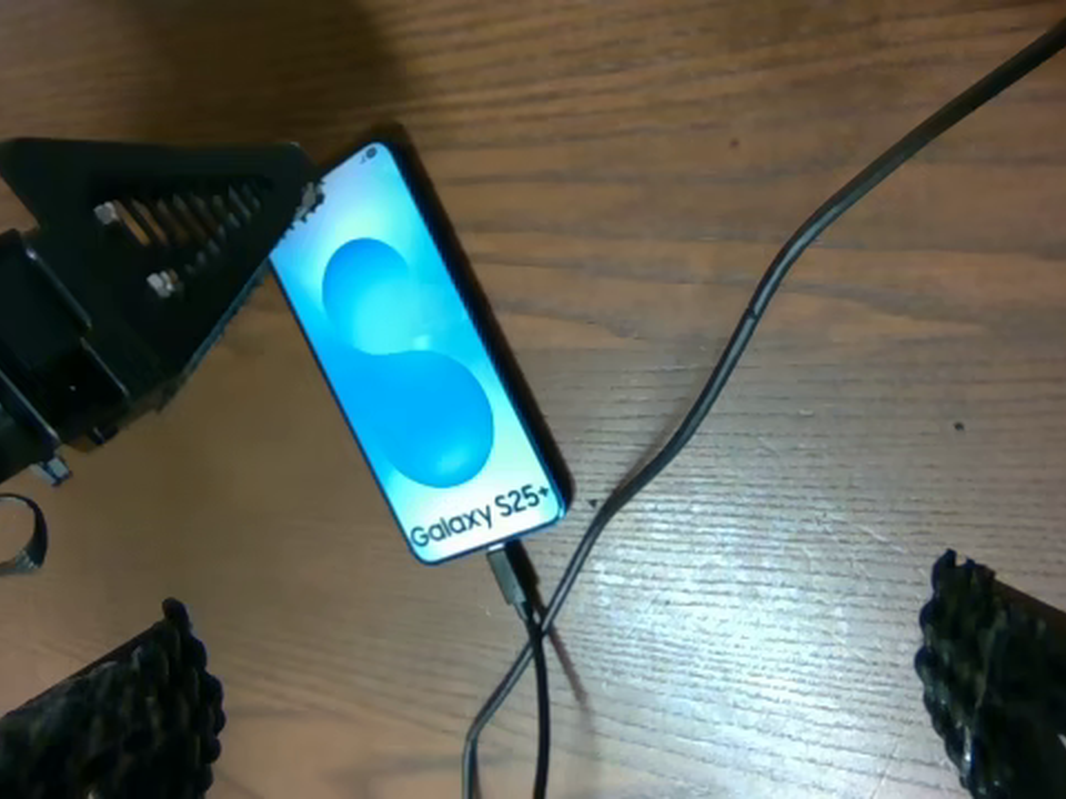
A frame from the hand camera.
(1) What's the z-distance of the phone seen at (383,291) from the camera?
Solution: The phone seen at (383,291) is at a depth of 27.3 centimeters.
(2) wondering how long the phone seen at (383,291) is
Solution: At its longest, the phone seen at (383,291) measures roughly 15.4 centimeters.
